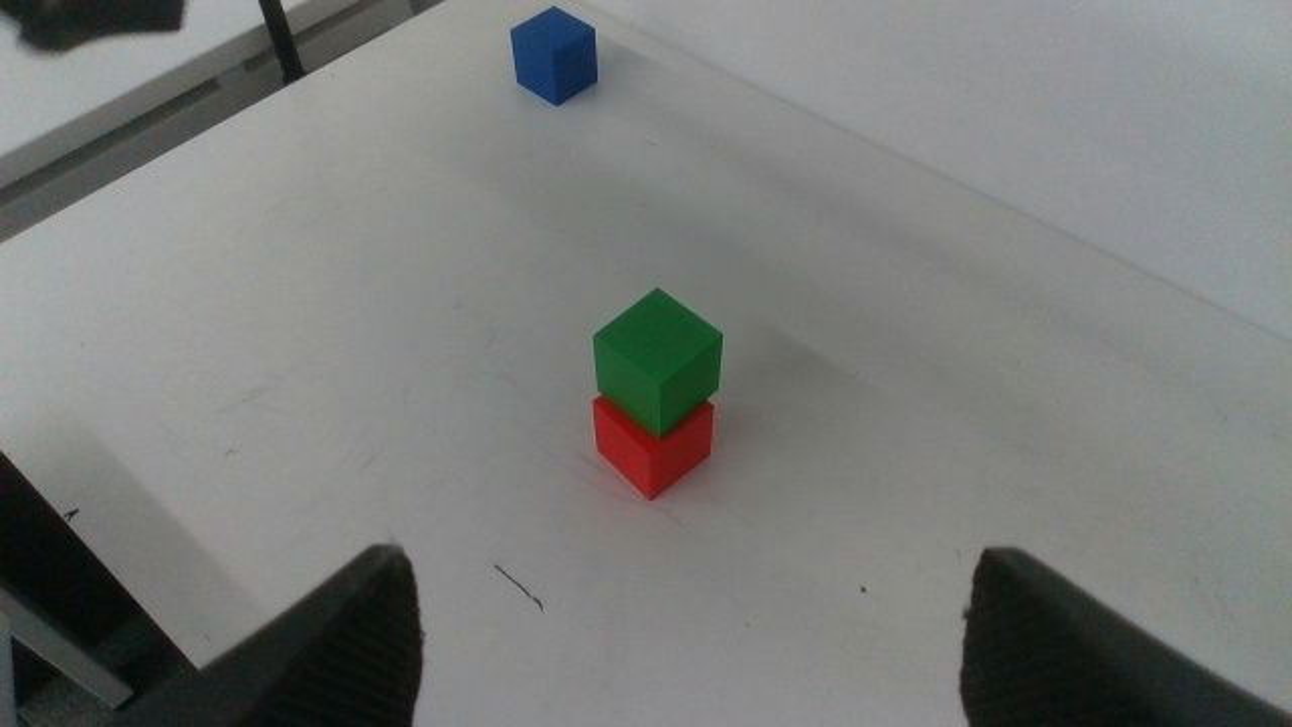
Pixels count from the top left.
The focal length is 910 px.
Query: So how far is the black pole at (279, 49) from the solid red block at (653, 461)?
Result: ~23.9 in
Query: teleop here, will the green cube at (657, 346) fit between the pads at 4 in open? (yes/no)
Result: yes
Query: the depth at the solid red block?
Result: ~19.9 in
Query: Checking: how far is the blue cube at (554, 39) from my camera right now?
Result: ~29.3 in
